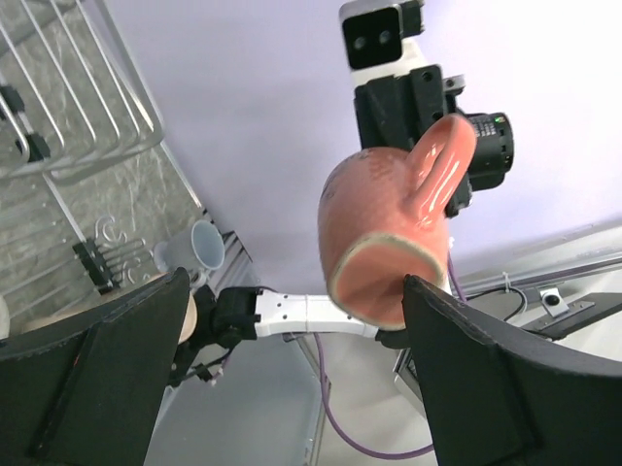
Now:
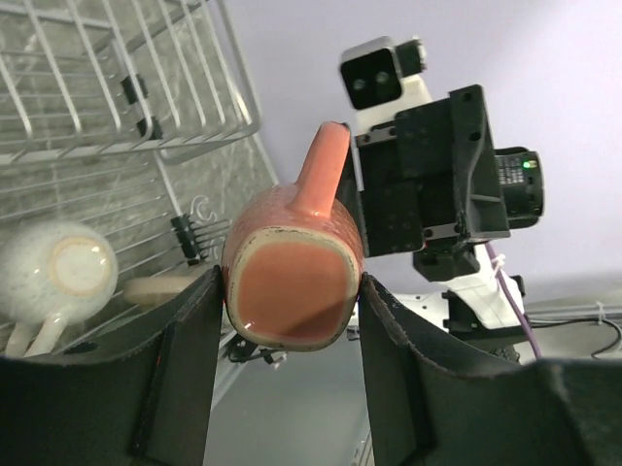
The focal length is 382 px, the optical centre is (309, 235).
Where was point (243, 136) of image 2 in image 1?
[147, 147]
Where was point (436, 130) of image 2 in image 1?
moved
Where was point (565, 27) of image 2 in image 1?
[449, 25]
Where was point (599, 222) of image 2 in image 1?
[497, 200]
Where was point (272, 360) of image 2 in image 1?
[210, 376]
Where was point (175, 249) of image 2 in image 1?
[82, 277]
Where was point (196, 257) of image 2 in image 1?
[108, 284]
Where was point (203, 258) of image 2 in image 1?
[117, 284]
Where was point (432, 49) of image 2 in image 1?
[334, 46]
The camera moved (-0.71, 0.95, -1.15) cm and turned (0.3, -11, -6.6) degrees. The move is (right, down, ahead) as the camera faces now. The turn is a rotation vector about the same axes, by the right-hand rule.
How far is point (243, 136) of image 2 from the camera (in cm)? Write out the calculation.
Same point in image 1: (147, 147)
Lens distortion: small
With the camera's turn undone = (147, 147) rotated by (-0.3, 11, 6.6) degrees = (238, 141)
Shift in x = 238 - 243 = -5 px, too small to triangulate
Depth ≈ 42.8 cm
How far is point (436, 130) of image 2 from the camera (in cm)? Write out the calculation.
Same point in image 1: it moved, so can't triangulate
Depth ≈ 26.4 cm
